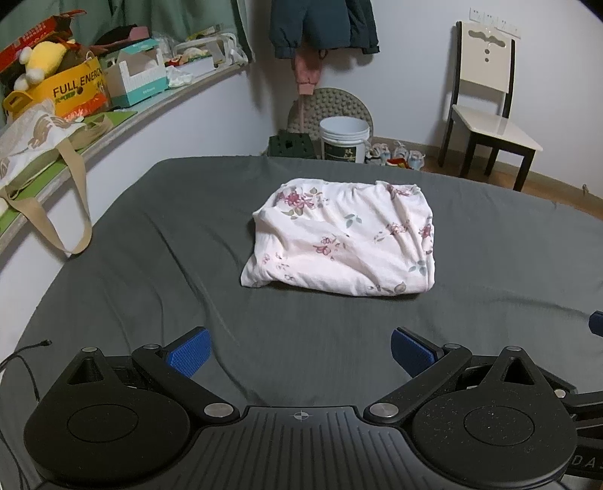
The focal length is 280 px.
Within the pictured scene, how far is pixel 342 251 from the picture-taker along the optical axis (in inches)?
15.78

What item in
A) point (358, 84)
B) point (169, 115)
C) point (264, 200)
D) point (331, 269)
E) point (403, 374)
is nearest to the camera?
point (403, 374)

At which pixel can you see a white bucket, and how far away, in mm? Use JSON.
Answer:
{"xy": [344, 137], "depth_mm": 1233}

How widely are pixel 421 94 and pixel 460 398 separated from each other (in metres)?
1.76

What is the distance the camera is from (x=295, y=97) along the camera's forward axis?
4.916 feet

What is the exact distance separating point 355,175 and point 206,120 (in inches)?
26.46

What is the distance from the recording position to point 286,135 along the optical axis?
130.7 cm

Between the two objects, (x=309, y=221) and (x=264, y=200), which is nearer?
(x=309, y=221)

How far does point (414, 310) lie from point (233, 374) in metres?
0.25

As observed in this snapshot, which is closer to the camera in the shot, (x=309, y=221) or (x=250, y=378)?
(x=250, y=378)

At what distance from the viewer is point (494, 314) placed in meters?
0.34

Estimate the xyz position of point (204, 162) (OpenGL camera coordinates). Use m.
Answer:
(-0.239, 0.259, -0.659)

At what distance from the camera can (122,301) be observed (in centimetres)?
39.3

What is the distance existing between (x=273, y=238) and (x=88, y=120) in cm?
64.6

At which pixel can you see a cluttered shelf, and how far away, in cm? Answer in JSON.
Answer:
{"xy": [124, 117], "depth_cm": 55.9}

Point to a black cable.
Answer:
[30, 374]

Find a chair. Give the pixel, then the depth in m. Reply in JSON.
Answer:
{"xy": [493, 124], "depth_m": 1.040}

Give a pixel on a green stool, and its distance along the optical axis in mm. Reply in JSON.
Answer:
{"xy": [288, 145], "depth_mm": 1285}

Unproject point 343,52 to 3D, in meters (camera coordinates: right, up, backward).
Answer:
(0.252, 1.188, -1.249)

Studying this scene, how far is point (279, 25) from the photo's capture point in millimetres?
797

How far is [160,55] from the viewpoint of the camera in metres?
0.64

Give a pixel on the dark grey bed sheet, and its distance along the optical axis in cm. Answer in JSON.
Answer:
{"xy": [158, 286], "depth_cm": 41.3}

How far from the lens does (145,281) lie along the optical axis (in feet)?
1.38
